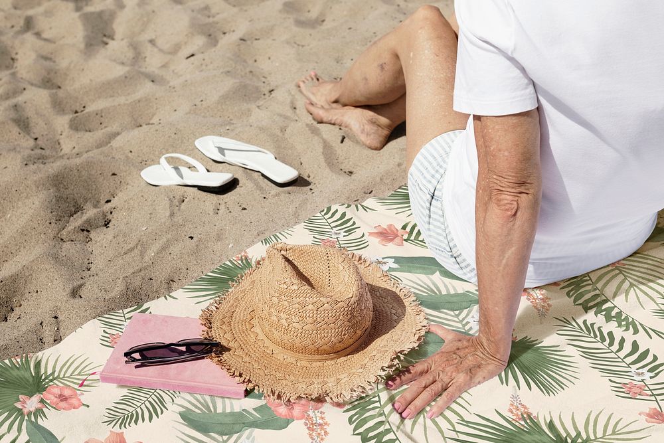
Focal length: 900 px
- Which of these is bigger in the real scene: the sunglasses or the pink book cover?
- the pink book cover
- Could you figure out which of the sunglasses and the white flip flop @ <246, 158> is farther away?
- the white flip flop
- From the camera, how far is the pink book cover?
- 131 cm
